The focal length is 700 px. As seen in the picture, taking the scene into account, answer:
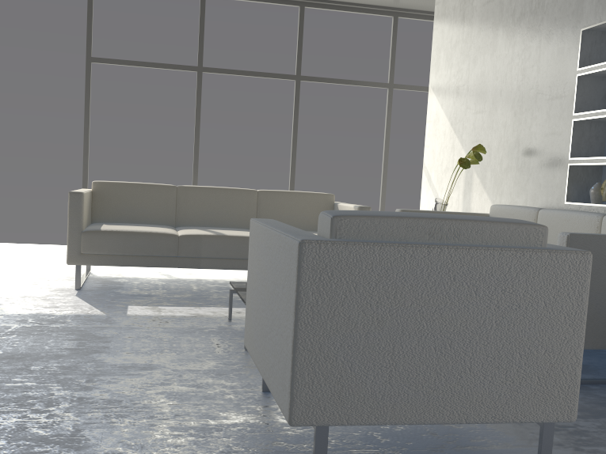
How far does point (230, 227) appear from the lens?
16.3 feet

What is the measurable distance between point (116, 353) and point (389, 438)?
1253 millimetres

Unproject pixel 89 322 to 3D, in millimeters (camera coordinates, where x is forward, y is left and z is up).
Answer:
(3326, 1018, -456)

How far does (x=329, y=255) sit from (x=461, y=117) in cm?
417

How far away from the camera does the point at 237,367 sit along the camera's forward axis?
268 cm

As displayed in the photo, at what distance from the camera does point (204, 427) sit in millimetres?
2011

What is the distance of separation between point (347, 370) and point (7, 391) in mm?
1221

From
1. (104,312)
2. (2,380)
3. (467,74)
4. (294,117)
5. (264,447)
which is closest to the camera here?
(264,447)

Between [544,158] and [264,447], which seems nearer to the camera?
[264,447]

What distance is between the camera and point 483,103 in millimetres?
5148

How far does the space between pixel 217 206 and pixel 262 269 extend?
2912 millimetres

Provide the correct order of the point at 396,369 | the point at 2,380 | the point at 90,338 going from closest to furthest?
the point at 396,369
the point at 2,380
the point at 90,338

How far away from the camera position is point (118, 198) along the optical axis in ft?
15.7

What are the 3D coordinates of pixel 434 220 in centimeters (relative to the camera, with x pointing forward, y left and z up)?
(172, -32, 2)

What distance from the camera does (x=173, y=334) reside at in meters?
3.17

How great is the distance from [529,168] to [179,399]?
303 centimetres

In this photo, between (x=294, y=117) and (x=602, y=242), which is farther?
(x=294, y=117)

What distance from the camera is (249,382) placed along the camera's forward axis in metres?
2.49

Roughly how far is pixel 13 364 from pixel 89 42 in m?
4.63

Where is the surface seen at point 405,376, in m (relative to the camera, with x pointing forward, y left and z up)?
(1.66, -0.24, -0.36)

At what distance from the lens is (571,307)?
175 centimetres

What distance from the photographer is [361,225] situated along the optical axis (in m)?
1.68

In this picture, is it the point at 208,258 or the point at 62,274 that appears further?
the point at 62,274
